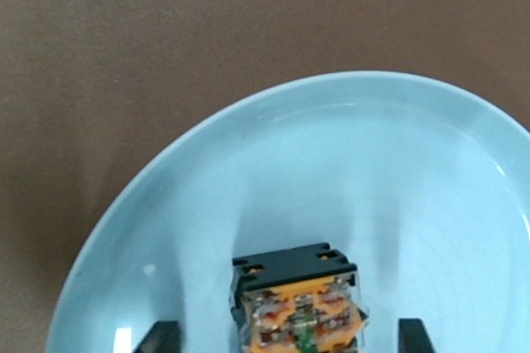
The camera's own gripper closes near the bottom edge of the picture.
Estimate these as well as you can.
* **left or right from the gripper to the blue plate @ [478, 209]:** Right.
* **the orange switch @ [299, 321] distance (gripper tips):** 1.1 in.
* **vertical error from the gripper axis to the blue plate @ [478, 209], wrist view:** Up 1.5 in.
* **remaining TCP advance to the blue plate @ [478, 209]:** 1.0 in.
